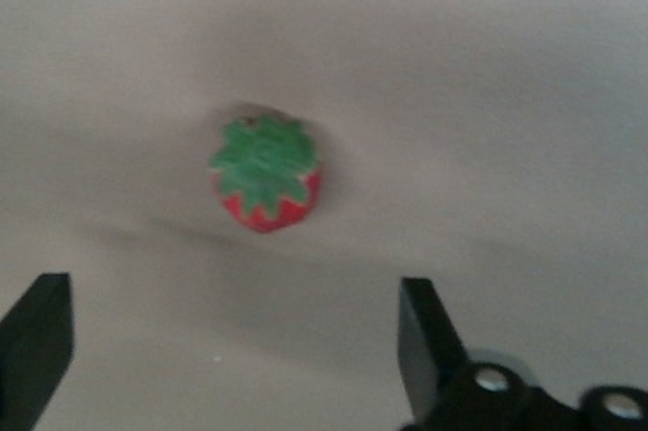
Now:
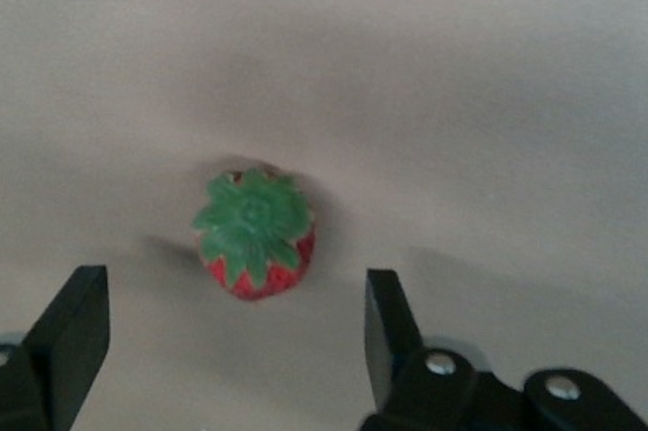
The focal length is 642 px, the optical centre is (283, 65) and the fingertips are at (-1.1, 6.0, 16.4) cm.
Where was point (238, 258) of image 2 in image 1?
[252, 192]
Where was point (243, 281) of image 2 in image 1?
[257, 214]
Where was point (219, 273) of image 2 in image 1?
[233, 207]
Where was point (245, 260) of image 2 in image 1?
[258, 194]
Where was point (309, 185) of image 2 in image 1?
[317, 129]
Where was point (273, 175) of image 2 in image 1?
[283, 120]
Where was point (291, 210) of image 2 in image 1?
[301, 150]
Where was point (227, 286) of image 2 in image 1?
[241, 218]
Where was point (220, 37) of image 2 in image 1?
out of view
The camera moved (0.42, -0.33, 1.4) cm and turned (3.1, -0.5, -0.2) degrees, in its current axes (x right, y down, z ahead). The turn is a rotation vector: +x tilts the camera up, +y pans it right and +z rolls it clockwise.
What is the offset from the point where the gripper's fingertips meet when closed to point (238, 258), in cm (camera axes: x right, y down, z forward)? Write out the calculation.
Match in image 1: (252, 192)
Lens distortion: small
With the camera's turn undone = (252, 192) rotated by (-3.1, 0.5, 0.2) degrees = (257, 228)
Disparity in y = 228 - 258 = -30 px
Pixels from centre = 228 - 65 = 163 px
Depth = (focal length * move down - pixels from centre * move ahead) / disparity = (642 * (-0.33) - 163 * 1.4) / (-30) = (-211.86 - 228.2) / (-30) = -440.06 / (-30) = 14.7 cm
Right of the camera = (x - centre x) * depth / focal length = (238 - 283) * 14.7 / 642 = -1.0 cm
Down from the camera = (y - centre y) * depth / focal length = (258 - 65) * 14.7 / 642 = 4.4 cm
From the fingertips = (right, down, depth) - fingertips = (-1.0, 4.4, 14.7) - (-1.1, 6.0, 16.4) = (0.1, -1.6, -1.7) cm
If I closed now, would that point be between the fingertips? maybe
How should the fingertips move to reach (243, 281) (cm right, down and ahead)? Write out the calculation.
Match in image 1: (257, 214)
Lens distortion: small
With the camera's turn undone = (257, 214) rotated by (-3.1, 0.5, 0.2) degrees = (262, 251)
Disparity in y = 251 - 281 = -30 px
Pixels from centre = 251 - 65 = 186 px
Depth = (focal length * move down - pixels from centre * move ahead) / disparity = (642 * (-0.33) - 186 * 1.4) / (-30) = (-211.86 - 260.4) / (-30) = -472.26 / (-30) = 15.7 cm
Right of the camera = (x - centre x) * depth / focal length = (243 - 283) * 15.7 / 642 = -1.0 cm
Down from the camera = (y - centre y) * depth / focal length = (281 - 65) * 15.7 / 642 = 5.3 cm
From the fingertips = (right, down, depth) - fingertips = (-1.0, 5.3, 15.7) - (-1.1, 6.0, 16.4) = (0.1, -0.7, -0.7) cm
If I closed now, would that point be between the fingertips? yes
